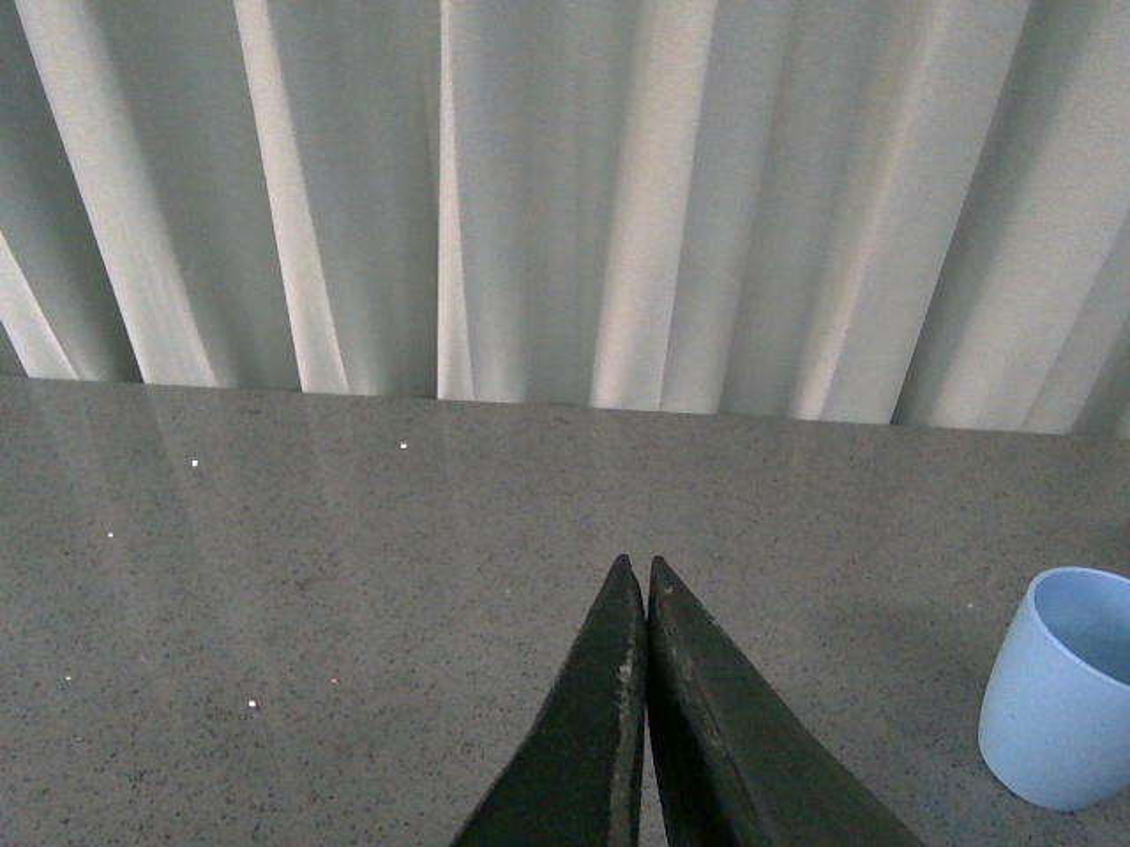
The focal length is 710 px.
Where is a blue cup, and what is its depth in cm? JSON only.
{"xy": [1053, 740], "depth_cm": 32.2}
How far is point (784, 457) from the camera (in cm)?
61.7
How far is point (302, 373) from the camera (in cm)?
68.4
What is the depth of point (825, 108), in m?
0.536
